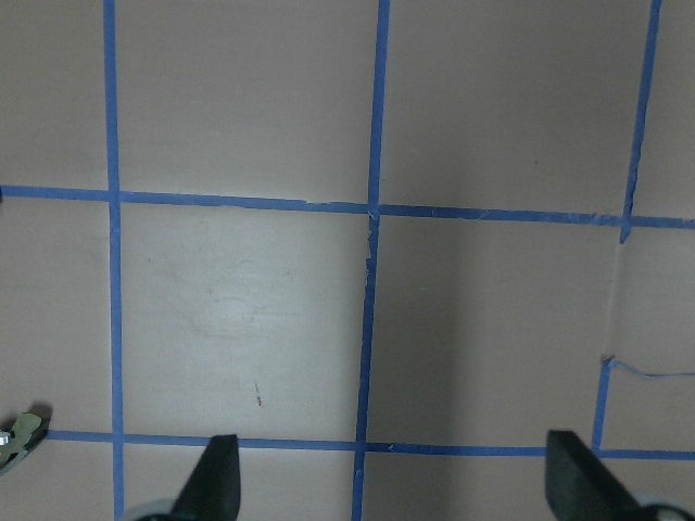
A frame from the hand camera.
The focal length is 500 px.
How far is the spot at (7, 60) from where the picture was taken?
17.4 in
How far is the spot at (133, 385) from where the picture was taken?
19.4 in
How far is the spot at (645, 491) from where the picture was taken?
20.8 in
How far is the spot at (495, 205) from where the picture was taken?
18.8 in
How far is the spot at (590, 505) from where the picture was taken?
4.7 in
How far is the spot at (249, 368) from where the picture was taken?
19.4 in
